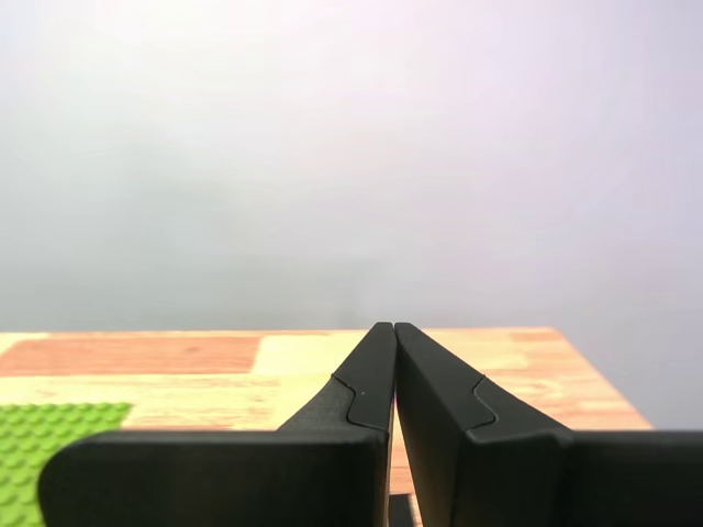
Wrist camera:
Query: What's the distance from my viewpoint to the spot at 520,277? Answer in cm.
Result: 107.5 cm
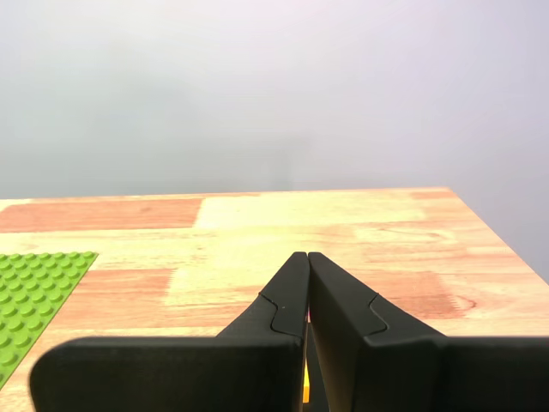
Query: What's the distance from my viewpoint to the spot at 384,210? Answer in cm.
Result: 44.9 cm
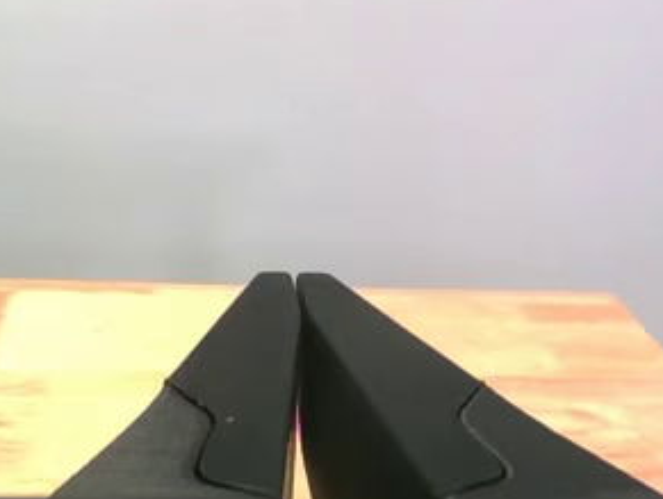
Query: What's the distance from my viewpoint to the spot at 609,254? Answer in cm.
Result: 116.5 cm
